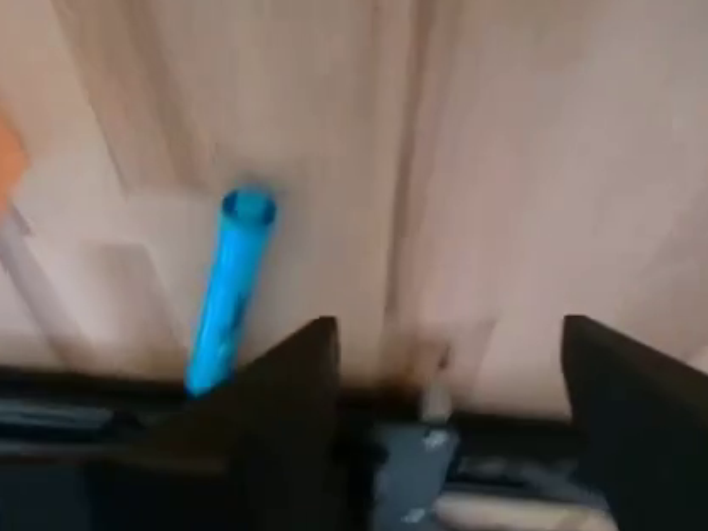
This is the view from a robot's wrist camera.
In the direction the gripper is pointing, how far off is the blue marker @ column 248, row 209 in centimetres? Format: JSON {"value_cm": 8.4}
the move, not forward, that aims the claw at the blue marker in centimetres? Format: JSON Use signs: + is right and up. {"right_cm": -6.4, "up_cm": 0.4}
